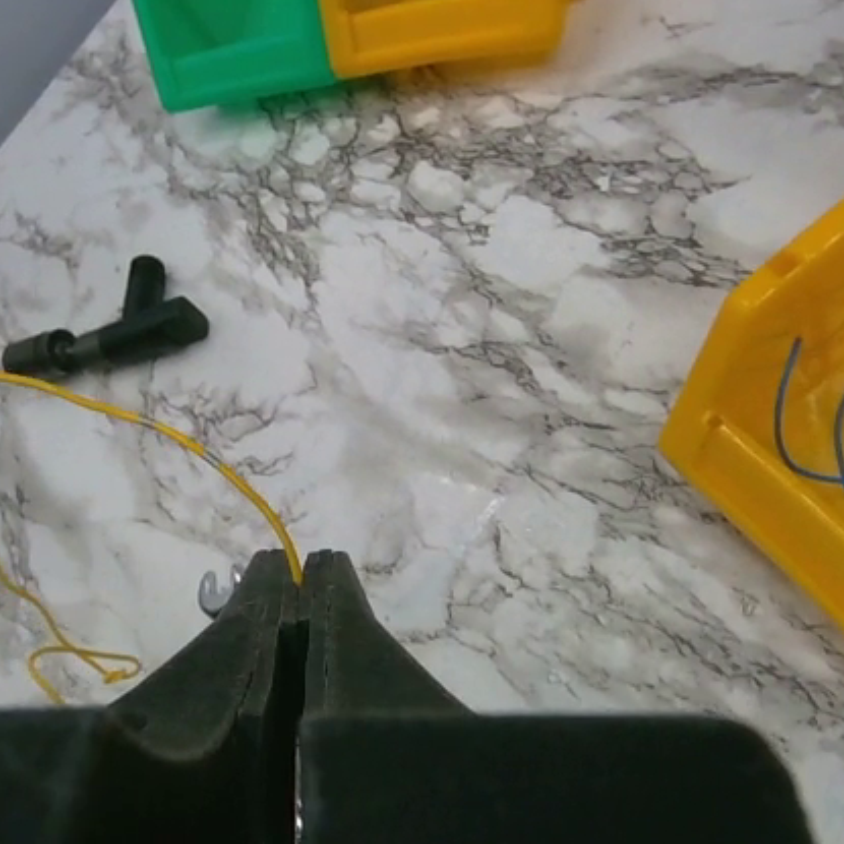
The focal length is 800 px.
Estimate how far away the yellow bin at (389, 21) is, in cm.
40.0
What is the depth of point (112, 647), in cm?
38.3
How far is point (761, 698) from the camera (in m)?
0.254
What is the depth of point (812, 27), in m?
0.334
